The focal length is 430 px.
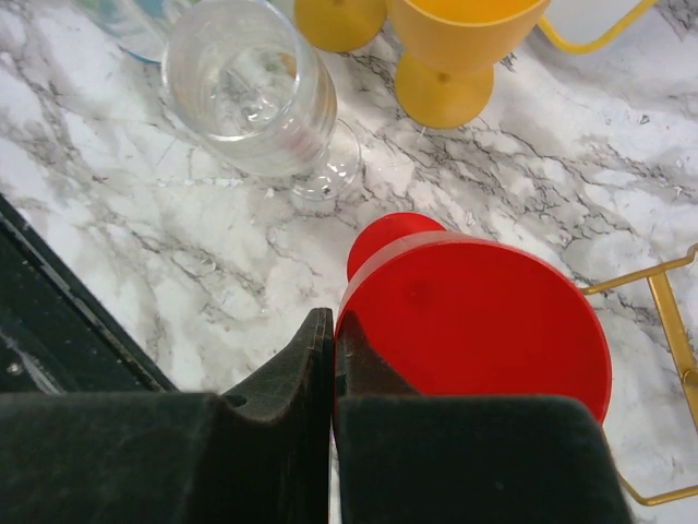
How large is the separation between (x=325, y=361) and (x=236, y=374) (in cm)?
28.5

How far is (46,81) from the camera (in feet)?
1.21

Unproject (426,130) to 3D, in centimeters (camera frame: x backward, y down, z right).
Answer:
(-33.3, -10.5, 5.8)

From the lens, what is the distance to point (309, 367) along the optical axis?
0.302ft

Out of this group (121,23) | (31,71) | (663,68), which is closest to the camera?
(121,23)

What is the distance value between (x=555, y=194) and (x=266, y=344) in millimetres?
258

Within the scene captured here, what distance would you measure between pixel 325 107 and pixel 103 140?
0.27 m

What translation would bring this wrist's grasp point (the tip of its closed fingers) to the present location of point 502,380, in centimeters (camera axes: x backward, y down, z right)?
(-0.4, 2.2, 6.0)

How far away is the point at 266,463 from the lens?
0.05 meters

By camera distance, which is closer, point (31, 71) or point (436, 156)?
point (436, 156)

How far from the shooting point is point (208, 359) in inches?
14.28

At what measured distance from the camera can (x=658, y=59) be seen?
12.27 inches

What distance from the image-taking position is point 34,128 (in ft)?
1.22

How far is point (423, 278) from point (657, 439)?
0.965 feet

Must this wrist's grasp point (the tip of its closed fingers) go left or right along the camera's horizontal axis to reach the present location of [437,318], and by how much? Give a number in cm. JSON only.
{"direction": "right", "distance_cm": 3.8}

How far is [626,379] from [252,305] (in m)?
0.30

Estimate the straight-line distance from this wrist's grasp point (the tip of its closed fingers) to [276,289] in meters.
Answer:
0.21

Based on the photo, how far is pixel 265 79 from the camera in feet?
0.60

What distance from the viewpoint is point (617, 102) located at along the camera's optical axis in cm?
31.6

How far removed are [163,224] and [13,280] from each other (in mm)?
154

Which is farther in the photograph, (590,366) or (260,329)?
(260,329)

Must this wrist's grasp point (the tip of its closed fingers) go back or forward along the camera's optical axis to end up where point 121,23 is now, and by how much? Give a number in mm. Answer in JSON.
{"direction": "forward", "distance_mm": 51}

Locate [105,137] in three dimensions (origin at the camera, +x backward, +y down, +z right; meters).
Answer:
(-0.365, -0.110, -0.213)

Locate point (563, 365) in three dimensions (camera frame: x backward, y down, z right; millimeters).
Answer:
(-139, 33, 69)

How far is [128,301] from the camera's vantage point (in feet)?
1.21

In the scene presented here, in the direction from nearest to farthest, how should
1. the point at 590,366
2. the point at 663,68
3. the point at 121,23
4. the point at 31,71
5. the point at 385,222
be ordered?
the point at 590,366 < the point at 121,23 < the point at 385,222 < the point at 663,68 < the point at 31,71

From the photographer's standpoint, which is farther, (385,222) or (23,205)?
(23,205)
